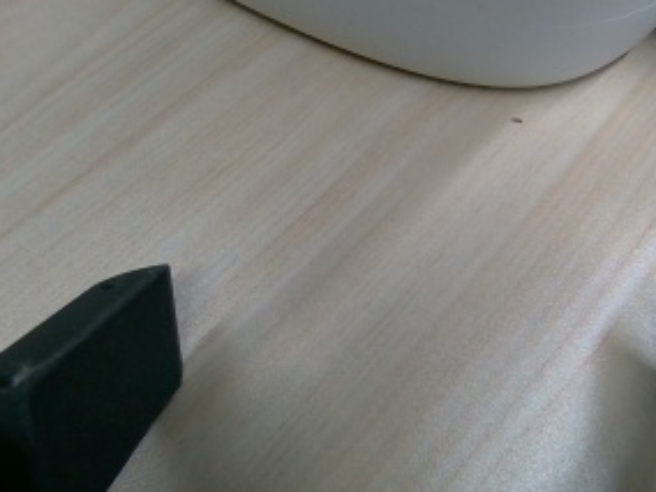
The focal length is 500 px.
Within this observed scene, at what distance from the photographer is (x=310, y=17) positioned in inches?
5.24

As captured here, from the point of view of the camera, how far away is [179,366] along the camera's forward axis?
0.321 feet

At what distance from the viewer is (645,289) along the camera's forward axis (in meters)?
0.101

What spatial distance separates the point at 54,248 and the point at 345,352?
0.070m

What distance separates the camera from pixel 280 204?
4.67 inches

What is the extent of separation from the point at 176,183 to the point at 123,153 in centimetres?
1.7

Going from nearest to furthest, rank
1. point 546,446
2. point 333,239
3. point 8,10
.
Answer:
point 546,446 → point 333,239 → point 8,10

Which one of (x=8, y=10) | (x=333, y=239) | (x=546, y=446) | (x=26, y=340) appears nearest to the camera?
(x=26, y=340)

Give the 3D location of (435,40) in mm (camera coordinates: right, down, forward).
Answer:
(26, -49, 118)

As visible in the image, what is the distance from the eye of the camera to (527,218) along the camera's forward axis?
111 millimetres

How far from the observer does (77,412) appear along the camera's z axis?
6.4 centimetres

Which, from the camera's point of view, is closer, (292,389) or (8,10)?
(292,389)

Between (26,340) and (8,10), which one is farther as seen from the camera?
(8,10)

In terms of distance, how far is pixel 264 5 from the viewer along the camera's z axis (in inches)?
5.54

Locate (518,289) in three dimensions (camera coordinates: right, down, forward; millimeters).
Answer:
(41, 9, 104)

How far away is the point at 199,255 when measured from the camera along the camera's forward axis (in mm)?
114

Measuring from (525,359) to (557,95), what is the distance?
2.83 inches

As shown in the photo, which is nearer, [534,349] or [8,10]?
[534,349]

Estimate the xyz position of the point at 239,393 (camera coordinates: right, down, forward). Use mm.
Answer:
(-17, 29, 100)

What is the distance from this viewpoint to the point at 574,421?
0.091 metres

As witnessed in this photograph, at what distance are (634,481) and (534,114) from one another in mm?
86

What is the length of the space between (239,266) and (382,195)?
0.120ft

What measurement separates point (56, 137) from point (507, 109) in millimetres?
115
